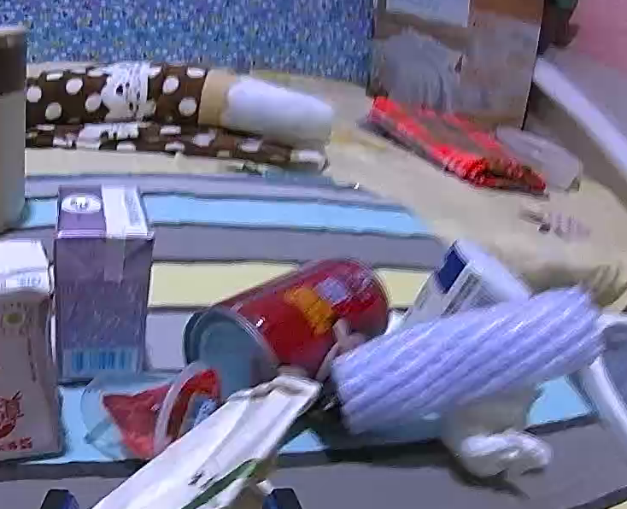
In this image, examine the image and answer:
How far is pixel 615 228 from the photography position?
984 millimetres

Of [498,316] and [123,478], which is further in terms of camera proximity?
[498,316]

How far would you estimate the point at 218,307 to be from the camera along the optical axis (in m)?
0.19

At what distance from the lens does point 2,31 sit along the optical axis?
0.26 metres

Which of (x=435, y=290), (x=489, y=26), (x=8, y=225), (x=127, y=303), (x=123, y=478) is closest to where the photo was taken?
(x=123, y=478)

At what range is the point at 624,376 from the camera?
40.0 cm

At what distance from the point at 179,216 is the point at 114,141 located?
41.2 centimetres

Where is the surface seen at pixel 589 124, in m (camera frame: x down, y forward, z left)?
(-0.368, 1.220, -0.737)

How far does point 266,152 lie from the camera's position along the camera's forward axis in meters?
0.75

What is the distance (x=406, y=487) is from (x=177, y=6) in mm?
1382

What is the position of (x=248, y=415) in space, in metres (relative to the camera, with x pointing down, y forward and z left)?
(0.044, 0.139, 0.017)

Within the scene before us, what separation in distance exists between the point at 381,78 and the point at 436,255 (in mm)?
1224

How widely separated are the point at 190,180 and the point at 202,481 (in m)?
0.34

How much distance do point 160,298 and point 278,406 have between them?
0.484 ft

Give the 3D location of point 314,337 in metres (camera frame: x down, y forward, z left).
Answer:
(0.031, 0.196, -0.001)

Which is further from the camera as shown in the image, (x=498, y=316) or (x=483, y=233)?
(x=483, y=233)

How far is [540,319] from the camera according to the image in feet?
0.63

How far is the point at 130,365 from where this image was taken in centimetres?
20.4

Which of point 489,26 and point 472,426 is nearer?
point 472,426

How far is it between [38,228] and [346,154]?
64.0cm

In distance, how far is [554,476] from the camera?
21.7cm

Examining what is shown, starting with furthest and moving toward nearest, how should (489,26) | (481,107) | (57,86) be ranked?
(481,107) > (489,26) > (57,86)

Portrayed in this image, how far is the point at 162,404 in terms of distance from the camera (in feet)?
0.55
